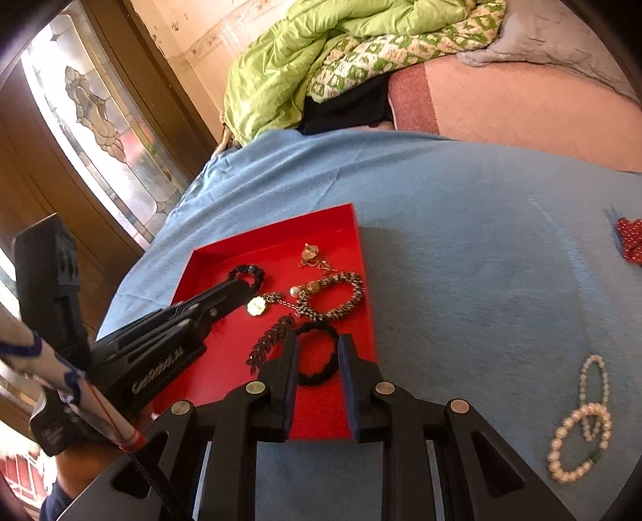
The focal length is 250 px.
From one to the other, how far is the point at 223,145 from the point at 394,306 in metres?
0.755

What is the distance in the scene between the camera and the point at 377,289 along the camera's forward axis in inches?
9.15

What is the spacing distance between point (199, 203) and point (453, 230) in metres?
0.525

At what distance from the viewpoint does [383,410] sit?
72mm

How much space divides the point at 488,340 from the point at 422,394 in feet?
0.232

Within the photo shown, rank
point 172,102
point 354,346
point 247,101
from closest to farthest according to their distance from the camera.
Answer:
point 354,346 → point 247,101 → point 172,102

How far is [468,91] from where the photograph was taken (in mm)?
307

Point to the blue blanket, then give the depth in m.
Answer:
(462, 241), 0.228 m

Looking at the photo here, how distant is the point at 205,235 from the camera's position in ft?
1.299

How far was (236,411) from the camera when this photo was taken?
0.217 ft

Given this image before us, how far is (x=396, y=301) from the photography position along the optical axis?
216mm

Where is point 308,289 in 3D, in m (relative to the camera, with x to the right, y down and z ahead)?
(-0.008, 0.013, 0.242)

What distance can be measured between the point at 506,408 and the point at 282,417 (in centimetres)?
16.6

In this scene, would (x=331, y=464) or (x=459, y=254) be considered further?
(x=459, y=254)

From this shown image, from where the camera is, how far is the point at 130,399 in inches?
2.77

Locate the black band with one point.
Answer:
(317, 357)

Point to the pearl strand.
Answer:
(585, 424)

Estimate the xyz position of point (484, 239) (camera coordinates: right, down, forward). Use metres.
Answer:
(0.180, -0.040, 0.218)

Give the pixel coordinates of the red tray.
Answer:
[363,321]

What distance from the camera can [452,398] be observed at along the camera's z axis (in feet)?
0.476

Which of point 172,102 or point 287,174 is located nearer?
point 287,174
